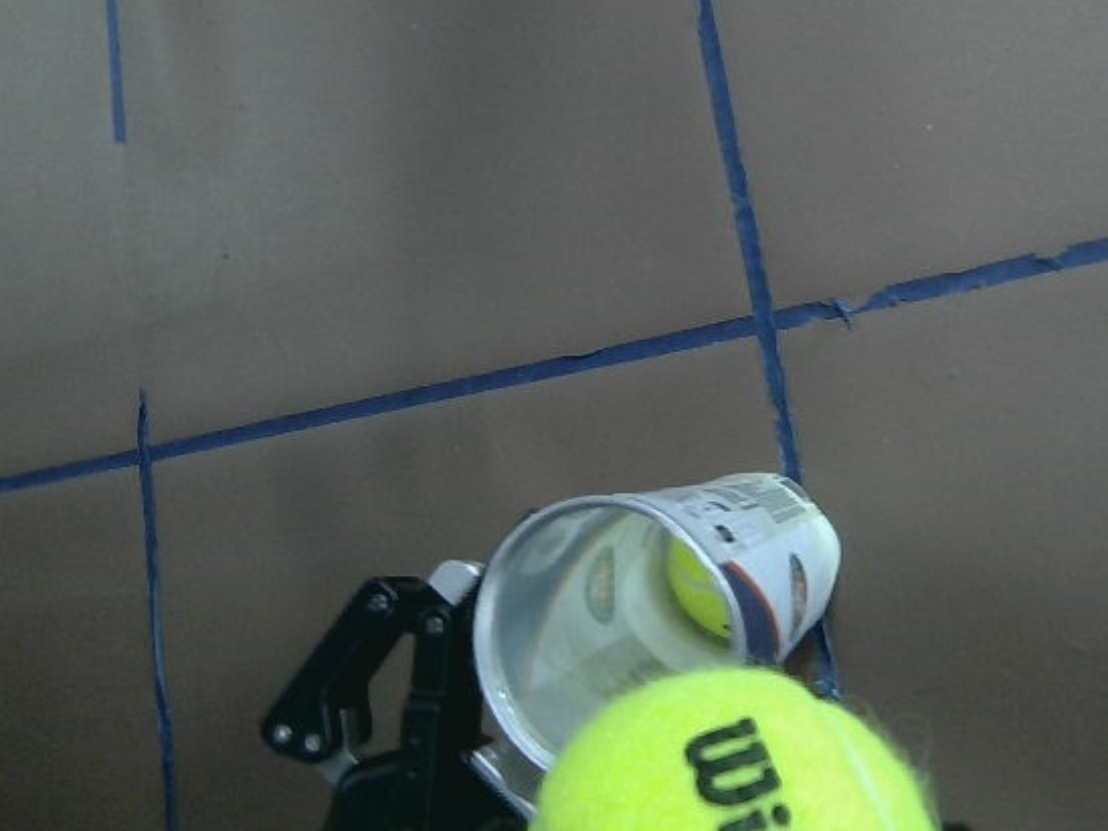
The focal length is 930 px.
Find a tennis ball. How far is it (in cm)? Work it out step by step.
Position in the image: (712, 757)
Endpoints: (561, 757), (900, 757)
Apparent size = 900 - 561 = 339 px
True size ≈ 5.3 cm
Depth = focal length × true size / apparent size = 930 × 5.3 / 339 = 14.5 cm
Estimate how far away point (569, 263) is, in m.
0.497
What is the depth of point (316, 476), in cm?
54.2
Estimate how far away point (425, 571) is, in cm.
51.1
